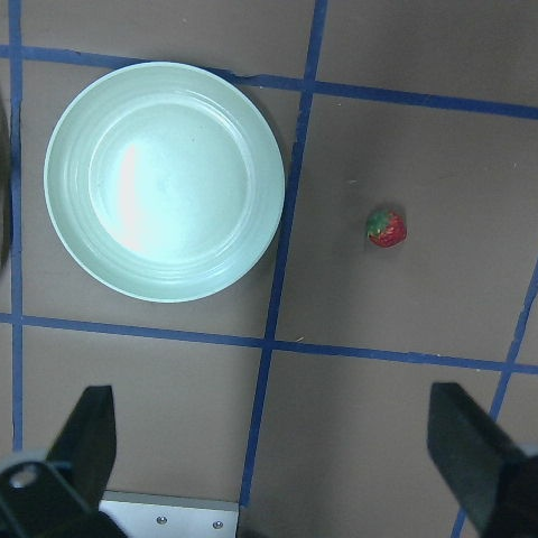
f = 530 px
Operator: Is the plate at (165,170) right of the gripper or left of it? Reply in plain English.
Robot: Relative to my fingers, the plate is on my left.
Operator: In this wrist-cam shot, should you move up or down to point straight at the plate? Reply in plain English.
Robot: In the camera picture, the jaws need to travel toward the plate by going up.
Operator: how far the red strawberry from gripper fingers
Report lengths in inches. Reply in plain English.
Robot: The straight-line distance between the gripper tips and the red strawberry is 12.4 inches.
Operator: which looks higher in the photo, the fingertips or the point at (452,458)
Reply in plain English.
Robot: The fingertips are higher in the photo.
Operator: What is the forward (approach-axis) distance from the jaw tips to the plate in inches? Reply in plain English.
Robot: To be level with the plate, the gripper must still advance 11.9 inches.
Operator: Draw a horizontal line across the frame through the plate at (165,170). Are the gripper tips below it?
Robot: Yes.
